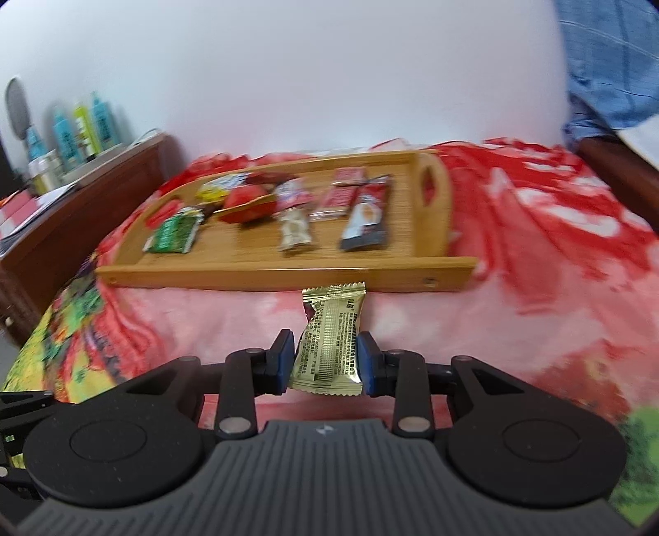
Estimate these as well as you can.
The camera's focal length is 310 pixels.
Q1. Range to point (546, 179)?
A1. approximately 13.3 inches

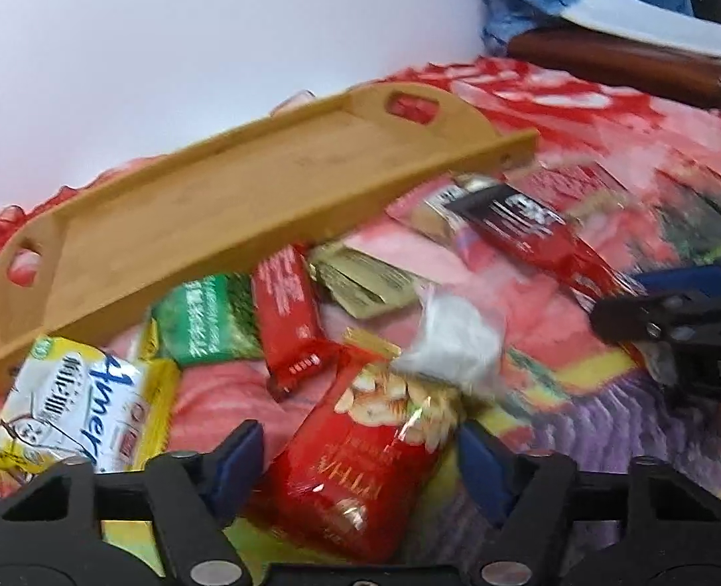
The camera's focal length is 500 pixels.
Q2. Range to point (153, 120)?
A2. approximately 25.0 inches

